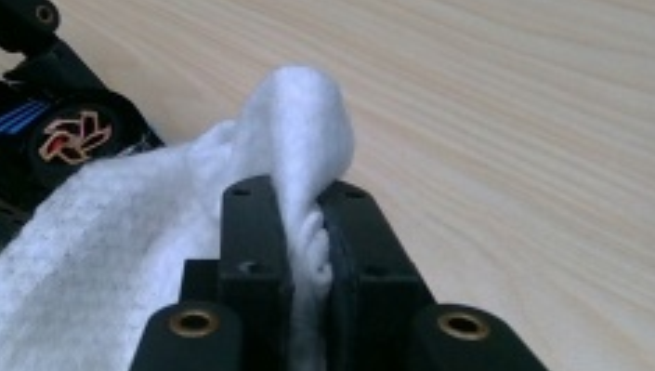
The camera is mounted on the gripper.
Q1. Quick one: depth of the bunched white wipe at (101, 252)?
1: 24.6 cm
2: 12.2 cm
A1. 2

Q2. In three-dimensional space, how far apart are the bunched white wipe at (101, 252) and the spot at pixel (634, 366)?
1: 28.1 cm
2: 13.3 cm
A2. 2

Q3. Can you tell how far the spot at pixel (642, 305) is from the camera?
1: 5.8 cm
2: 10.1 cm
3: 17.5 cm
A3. 3

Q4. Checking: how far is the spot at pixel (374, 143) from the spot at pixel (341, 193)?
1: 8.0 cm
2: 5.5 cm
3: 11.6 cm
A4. 3

